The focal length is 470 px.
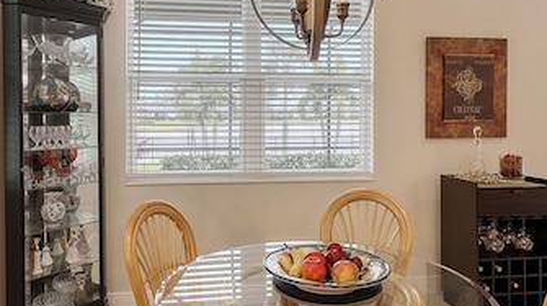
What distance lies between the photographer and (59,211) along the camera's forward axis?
8.93 feet

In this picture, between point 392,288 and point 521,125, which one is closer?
point 392,288

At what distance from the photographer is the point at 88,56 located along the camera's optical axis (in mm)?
2809

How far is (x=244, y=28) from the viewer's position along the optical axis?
3.16m

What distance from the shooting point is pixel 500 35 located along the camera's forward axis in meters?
3.48

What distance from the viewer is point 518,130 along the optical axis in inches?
141

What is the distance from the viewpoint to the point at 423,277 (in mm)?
1962

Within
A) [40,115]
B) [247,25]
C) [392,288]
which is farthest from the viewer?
[247,25]

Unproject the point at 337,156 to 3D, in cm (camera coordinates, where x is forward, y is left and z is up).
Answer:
(340, -45, -1)

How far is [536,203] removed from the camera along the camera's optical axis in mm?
3123

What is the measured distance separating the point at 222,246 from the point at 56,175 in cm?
117

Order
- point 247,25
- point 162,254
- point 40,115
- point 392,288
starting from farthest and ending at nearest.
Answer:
point 247,25 → point 40,115 → point 162,254 → point 392,288

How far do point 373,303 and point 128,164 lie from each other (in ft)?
6.64

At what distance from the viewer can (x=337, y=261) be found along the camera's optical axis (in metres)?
1.69

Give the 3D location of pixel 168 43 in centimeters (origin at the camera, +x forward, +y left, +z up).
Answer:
(309, 70, 74)

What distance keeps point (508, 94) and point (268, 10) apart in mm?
1893

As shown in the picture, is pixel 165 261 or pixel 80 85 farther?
pixel 80 85

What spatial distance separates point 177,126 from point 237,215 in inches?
28.6

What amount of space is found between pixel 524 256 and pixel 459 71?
51.7 inches

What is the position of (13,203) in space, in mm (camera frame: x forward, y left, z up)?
(2521, 1391, -265)

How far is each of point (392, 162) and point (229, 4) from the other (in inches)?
63.0

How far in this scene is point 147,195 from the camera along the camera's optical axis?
10.3 feet

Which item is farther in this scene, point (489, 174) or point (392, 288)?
point (489, 174)
